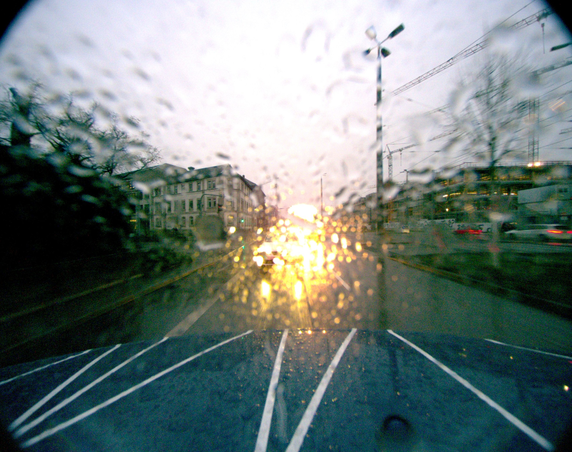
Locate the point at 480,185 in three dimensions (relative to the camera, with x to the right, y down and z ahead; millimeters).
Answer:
(51136, -11184, 52977)

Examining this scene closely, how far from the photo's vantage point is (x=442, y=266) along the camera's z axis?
750cm

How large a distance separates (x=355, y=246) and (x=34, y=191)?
14920 millimetres

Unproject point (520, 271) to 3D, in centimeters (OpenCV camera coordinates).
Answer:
(762, 142, 657)

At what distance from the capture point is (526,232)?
19916mm

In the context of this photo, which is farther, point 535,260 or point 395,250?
point 395,250

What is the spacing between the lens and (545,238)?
59.9 feet

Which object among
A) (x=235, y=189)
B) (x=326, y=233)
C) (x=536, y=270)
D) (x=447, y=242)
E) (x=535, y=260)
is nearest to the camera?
(x=536, y=270)

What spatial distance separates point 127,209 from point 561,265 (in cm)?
1478

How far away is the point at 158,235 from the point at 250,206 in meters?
32.3

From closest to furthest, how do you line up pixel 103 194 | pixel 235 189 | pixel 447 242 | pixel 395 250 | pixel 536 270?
pixel 103 194
pixel 536 270
pixel 395 250
pixel 447 242
pixel 235 189

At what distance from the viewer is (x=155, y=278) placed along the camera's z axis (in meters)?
6.67

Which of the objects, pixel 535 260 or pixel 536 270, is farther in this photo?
pixel 535 260

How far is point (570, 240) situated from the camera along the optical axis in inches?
678

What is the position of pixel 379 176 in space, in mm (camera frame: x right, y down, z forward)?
(5474, -3081, 11844)

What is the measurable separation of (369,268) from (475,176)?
73627mm

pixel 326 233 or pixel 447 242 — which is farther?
pixel 326 233

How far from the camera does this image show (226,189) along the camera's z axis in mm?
40854

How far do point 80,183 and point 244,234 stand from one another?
34.3 meters

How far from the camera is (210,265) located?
364 inches

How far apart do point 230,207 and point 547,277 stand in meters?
40.7

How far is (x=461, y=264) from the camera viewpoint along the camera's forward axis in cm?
781

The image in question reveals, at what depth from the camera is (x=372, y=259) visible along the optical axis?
9.55 m
